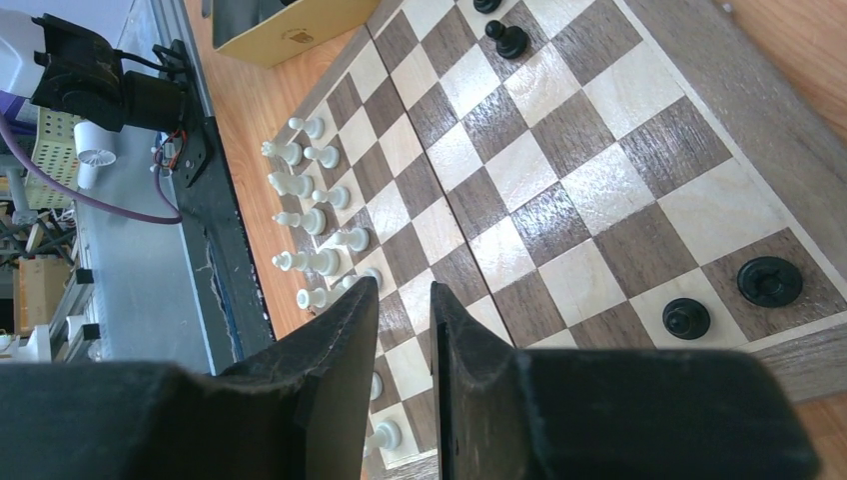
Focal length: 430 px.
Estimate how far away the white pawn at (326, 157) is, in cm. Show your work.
Actual size ≈ 2.3 cm
Edge pixels: (306, 157), (339, 157)
Size in the image = 339 - 306 = 33 px
Depth = focal length × actual size / size in the image = 430 × 2.3 / 33 = 30.0 cm
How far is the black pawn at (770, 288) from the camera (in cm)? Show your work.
Actual size ≈ 1.7 cm
Edge pixels: (770, 257), (770, 307)
Size in the image = 307 - 257 = 50 px
Depth = focal length × actual size / size in the image = 430 × 1.7 / 50 = 14.6 cm
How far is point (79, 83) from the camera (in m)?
0.42
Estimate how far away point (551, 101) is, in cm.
20.4
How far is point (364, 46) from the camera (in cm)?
29.0
